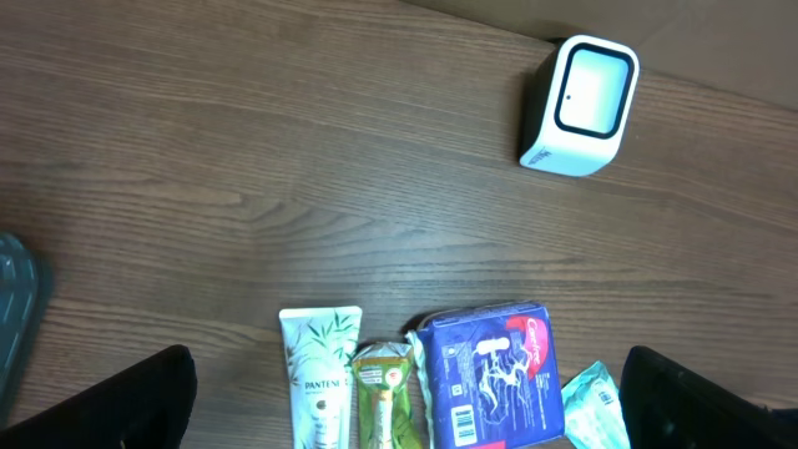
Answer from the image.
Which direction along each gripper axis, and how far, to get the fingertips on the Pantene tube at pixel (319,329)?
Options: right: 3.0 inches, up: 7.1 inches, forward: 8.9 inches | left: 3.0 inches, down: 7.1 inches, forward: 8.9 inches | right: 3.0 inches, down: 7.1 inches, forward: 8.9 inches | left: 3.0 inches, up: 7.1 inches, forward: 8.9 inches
left: 3.0 inches, down: 7.1 inches, forward: 8.9 inches
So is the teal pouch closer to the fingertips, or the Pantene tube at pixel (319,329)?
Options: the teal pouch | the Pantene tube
the Pantene tube
